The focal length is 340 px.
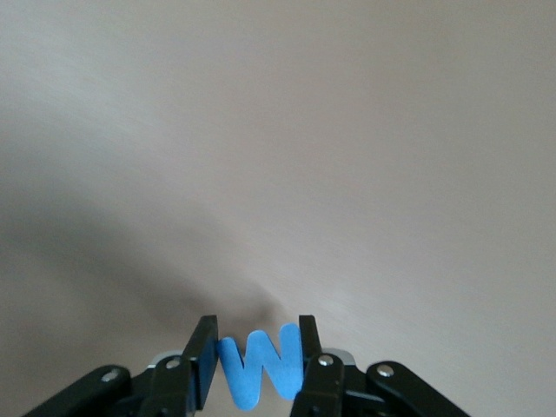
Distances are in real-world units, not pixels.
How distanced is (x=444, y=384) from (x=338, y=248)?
0.338ft

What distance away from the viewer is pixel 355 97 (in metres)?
0.218

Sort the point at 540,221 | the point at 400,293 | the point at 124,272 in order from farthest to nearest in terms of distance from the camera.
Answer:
the point at 540,221
the point at 400,293
the point at 124,272

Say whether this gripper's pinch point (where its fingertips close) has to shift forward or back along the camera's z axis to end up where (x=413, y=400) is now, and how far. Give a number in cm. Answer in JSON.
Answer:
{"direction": "back", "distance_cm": 7.0}

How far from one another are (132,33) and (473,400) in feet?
0.988

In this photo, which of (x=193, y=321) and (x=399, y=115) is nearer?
(x=193, y=321)

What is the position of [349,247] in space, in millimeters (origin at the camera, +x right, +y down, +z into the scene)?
(42, 22, 202)

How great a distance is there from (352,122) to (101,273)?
0.562 ft

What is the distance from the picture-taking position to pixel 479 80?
23.7cm

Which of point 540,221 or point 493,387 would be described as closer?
point 493,387

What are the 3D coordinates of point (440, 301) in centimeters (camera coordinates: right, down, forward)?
(9.9, 5.7, 20.6)

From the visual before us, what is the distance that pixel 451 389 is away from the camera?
0.199 m

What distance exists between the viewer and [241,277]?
0.189 metres

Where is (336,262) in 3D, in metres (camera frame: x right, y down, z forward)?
(0.033, 0.031, 0.199)

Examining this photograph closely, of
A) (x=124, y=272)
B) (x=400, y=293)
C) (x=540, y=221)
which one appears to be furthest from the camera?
(x=540, y=221)

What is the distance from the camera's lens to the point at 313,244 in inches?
7.81

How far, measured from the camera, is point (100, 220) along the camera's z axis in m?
0.181

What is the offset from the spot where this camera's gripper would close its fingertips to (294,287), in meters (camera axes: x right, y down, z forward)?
(0.019, -0.015, 0.029)

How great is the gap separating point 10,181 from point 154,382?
0.144 meters

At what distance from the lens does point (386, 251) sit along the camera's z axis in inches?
8.08

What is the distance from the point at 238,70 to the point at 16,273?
166 mm

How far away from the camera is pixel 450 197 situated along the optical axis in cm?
21.8

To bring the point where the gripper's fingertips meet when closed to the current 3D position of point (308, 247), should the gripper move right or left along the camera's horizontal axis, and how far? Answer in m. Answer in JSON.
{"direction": "right", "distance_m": 0.028}

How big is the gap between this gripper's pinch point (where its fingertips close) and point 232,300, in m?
0.029

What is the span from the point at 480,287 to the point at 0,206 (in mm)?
281

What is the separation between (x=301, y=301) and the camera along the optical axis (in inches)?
7.56

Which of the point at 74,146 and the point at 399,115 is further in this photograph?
the point at 399,115
